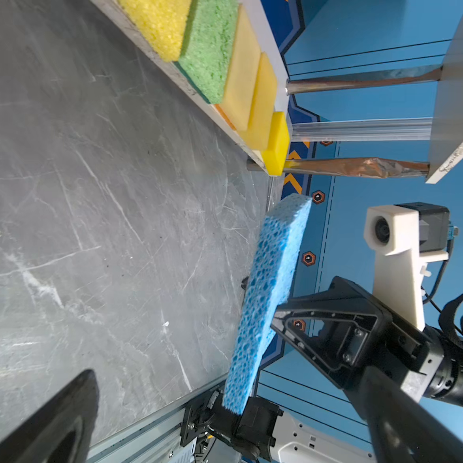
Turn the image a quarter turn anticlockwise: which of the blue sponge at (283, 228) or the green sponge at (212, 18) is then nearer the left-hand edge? The green sponge
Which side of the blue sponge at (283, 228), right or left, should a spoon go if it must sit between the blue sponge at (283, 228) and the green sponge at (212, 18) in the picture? Left
